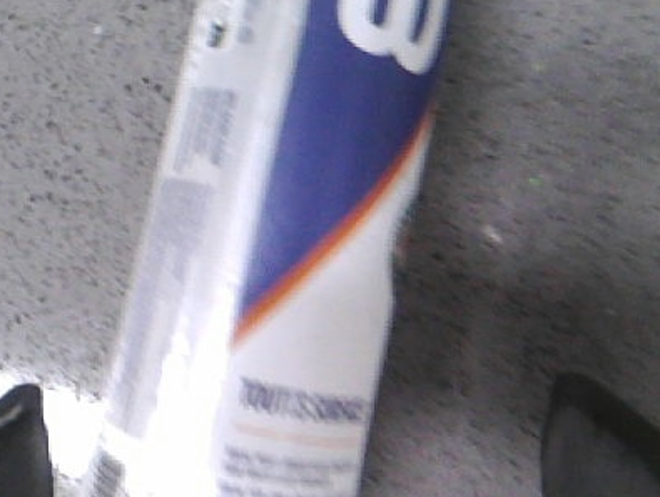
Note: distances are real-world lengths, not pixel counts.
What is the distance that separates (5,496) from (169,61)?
20.8cm

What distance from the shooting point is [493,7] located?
0.28m

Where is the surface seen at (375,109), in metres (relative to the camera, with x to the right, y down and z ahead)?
(0.011, -0.033, 0.195)

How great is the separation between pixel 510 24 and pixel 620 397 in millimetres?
127

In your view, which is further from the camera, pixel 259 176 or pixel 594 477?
pixel 259 176

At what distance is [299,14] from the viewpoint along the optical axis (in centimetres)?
19.1

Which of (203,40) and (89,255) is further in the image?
(89,255)

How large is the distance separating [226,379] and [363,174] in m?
0.06

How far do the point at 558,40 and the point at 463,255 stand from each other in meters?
0.08

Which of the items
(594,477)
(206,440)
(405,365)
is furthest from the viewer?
(405,365)

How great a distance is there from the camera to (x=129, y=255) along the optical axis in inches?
10.85

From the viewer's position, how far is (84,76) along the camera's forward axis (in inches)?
11.05

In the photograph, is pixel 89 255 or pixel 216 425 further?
pixel 89 255

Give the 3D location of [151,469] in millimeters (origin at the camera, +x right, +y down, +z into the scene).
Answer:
(-41, 51, 191)

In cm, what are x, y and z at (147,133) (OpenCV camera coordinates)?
(-6.2, -4.0, 27.9)

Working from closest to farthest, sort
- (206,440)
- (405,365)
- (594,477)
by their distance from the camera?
(594,477)
(206,440)
(405,365)

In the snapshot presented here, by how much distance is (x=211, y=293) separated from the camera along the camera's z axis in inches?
7.50

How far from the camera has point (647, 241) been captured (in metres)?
0.27

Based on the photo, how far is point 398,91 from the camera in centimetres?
19.9

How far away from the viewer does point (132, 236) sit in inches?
10.86

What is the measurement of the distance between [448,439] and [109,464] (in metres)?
0.12

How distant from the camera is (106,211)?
277mm

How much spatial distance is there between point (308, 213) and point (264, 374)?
0.126 ft
